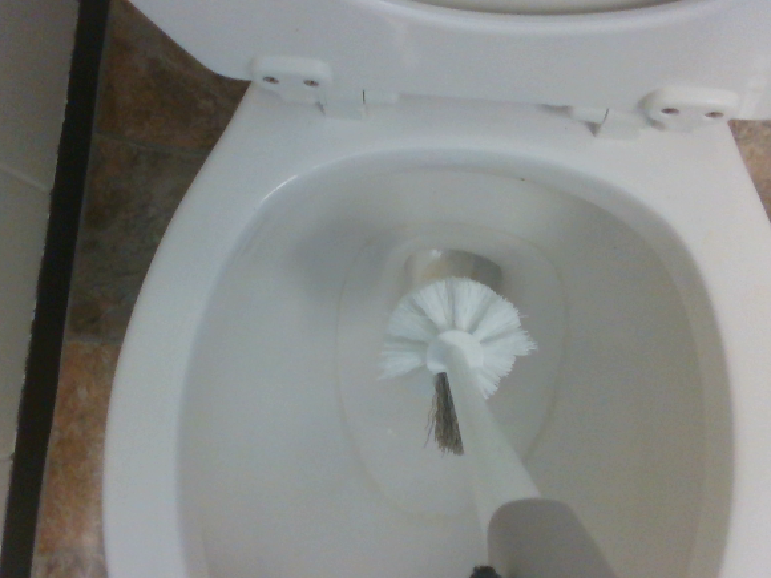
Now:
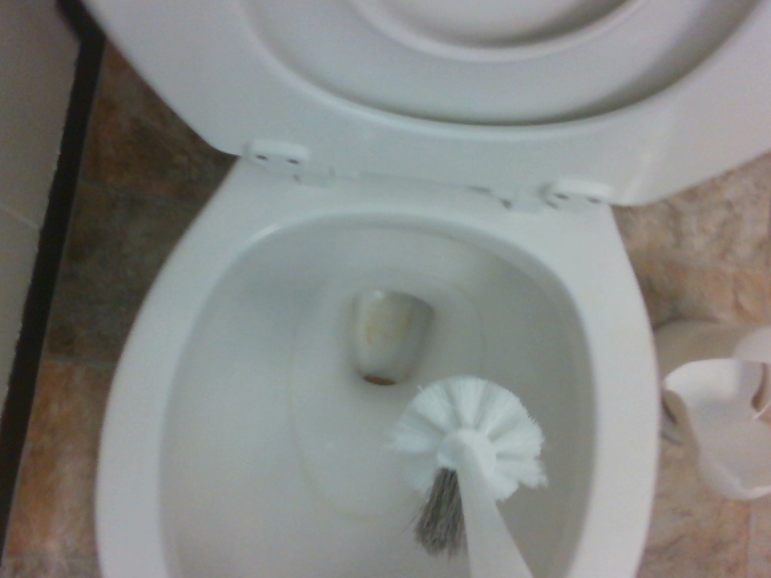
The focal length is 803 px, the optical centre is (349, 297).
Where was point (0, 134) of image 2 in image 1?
out of view
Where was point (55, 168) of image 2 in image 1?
[63, 120]
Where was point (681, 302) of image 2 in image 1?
out of view
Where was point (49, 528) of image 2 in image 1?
[84, 523]
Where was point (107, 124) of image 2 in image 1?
[122, 68]
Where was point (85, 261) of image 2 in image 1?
[106, 226]
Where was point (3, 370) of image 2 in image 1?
[17, 353]
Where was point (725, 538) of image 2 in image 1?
out of view
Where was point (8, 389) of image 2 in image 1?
[26, 374]
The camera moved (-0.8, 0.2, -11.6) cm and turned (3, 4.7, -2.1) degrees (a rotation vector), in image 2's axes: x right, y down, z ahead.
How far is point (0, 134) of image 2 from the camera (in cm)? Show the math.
Match in image 1: out of view, so can't triangulate
Depth by eye ≈ 70.5 cm
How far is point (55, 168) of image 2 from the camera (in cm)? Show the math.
Match in image 1: (63, 120)
Lens distortion: small
Without the rotation = (63, 120) rotated by (-3, -4.7, 2.1) degrees = (-4, 147)
Disparity in x = -4 − 55 = -59 px
Pixels from centre = -4 − 349 = -353 px
Depth = (focal length × move right − pixels from centre × move ahead) ÷ disparity = (803 × (-0.8) − (-353) × (-11.6)) ÷ (-59) = (-642.4 − 4094.8) ÷ (-59) = -4737.2 ÷ (-59) = 80.3 cm
